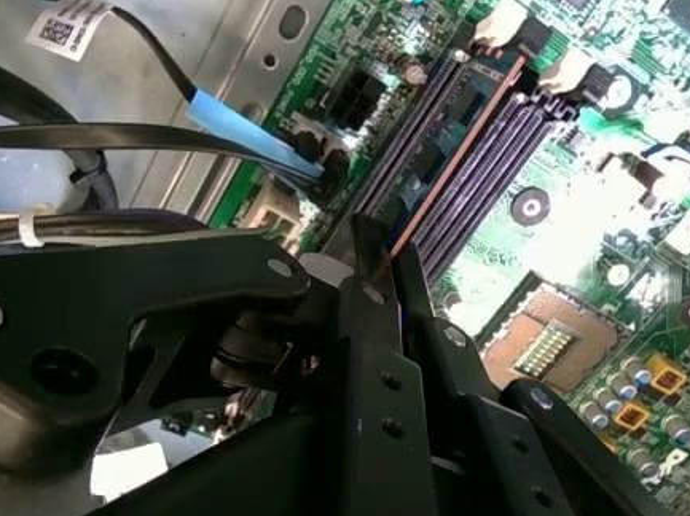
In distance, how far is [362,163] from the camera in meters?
0.175

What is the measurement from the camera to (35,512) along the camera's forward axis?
6.3cm

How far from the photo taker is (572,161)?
0.603 ft

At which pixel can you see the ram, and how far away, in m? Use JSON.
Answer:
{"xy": [439, 177], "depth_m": 0.170}

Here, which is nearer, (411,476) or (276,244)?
(411,476)

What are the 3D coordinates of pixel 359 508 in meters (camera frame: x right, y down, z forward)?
(0.002, 0.027, 0.066)

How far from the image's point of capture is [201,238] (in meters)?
0.108

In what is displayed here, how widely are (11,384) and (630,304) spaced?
194 mm

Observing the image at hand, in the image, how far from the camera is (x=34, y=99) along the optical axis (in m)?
0.146

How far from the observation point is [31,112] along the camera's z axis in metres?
0.145

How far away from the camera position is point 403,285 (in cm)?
13.6

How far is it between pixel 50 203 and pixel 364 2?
0.110m

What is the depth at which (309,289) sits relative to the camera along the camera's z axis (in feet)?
0.380

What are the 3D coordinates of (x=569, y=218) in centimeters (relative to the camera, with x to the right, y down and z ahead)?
(6.9, -1.2, 19.2)

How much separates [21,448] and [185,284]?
3.4cm

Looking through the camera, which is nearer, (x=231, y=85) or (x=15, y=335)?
(x=15, y=335)

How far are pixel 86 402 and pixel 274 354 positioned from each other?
47mm

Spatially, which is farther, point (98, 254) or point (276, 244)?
point (276, 244)
